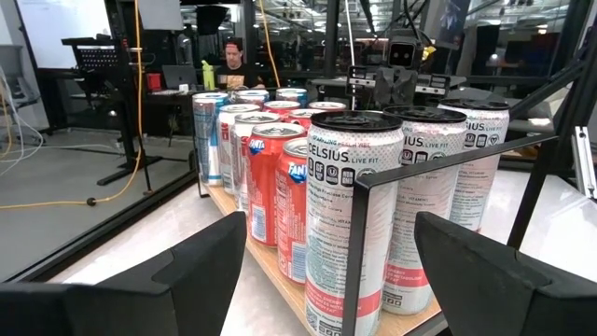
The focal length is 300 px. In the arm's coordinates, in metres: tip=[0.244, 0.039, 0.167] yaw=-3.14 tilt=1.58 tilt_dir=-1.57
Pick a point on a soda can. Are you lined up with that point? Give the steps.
Soda can: at (270, 134)
Where the gripper would land if lowered vertically: below the picture
Offset right in the picture ≈ -0.039 m
Offset up in the picture ≈ 0.180 m
Picture right, in the arm's axes = (cos(yaw), sin(yaw)) = (cos(-3.14), sin(-3.14)) = (-1.000, -0.002)
Picture up, in the arm's axes = (-sin(yaw), cos(yaw)) = (0.002, -1.000)
Move = offset right * picture right + offset up * picture up = -0.039 * (-1.000, -0.002) + 0.180 * (0.002, -1.000) = (0.039, -0.180) m
New position = tip + move = (0.244, 0.039) + (0.039, -0.180) = (0.283, -0.141) m
Length of the move = sqrt(0.039^2 + (-0.180)^2) = 0.184 m
Lined up (within 0.02 m)? 0.184 >= 0.02, so no
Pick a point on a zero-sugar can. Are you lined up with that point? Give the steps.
Zero-sugar can: at (291, 169)
Where the gripper would land if lowered vertically: below the picture
Offset right in the picture ≈ -0.017 m
Offset up in the picture ≈ 0.120 m
Picture right, in the arm's axes = (cos(yaw), sin(yaw)) = (cos(-3.14), sin(-3.14)) = (-1.000, -0.002)
Picture up, in the arm's axes = (-sin(yaw), cos(yaw)) = (0.002, -1.000)
Move = offset right * picture right + offset up * picture up = -0.017 * (-1.000, -0.002) + 0.120 * (0.002, -1.000) = (0.017, -0.120) m
New position = tip + move = (0.244, 0.039) + (0.017, -0.120) = (0.261, -0.081) m
Length of the move = sqrt(0.017^2 + (-0.120)^2) = 0.121 m
Lined up (within 0.02 m)? 0.121 >= 0.02, so no
